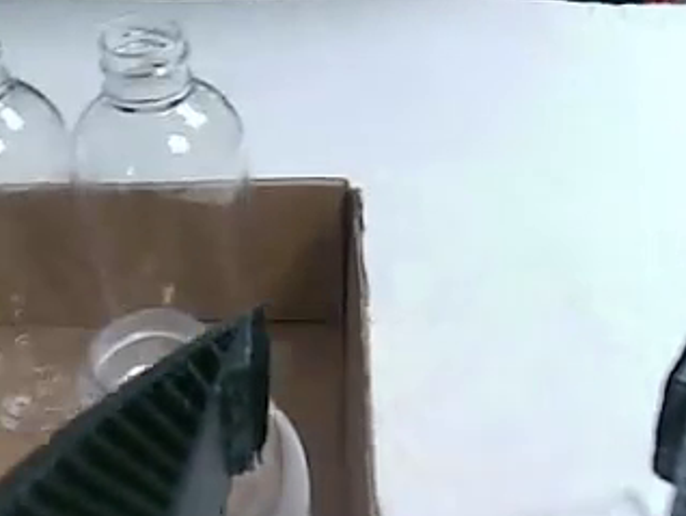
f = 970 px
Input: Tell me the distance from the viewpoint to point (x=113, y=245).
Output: about 23.6 cm
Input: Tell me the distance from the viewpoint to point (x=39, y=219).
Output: about 23.0 cm
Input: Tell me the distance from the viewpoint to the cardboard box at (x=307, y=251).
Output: about 27.3 cm
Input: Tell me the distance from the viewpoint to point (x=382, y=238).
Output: about 33.0 cm
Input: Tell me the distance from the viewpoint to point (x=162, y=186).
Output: about 21.3 cm
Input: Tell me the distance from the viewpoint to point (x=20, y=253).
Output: about 23.9 cm
